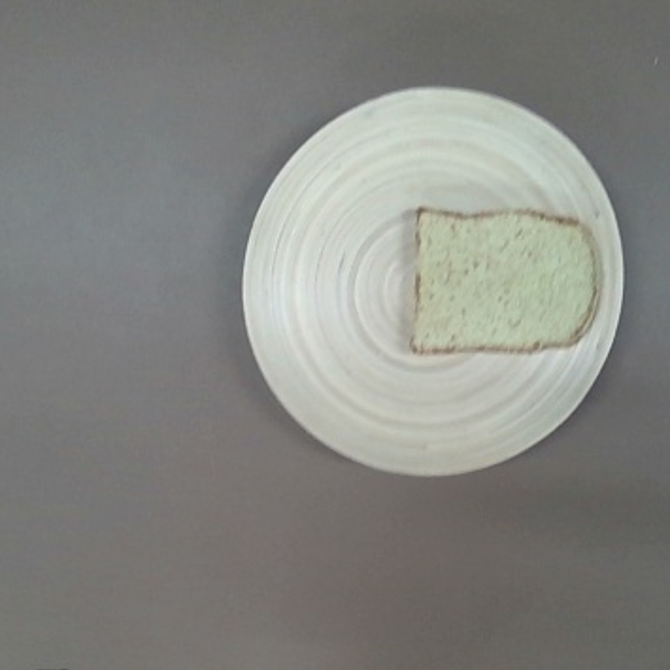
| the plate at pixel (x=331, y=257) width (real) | 30 centimeters. |
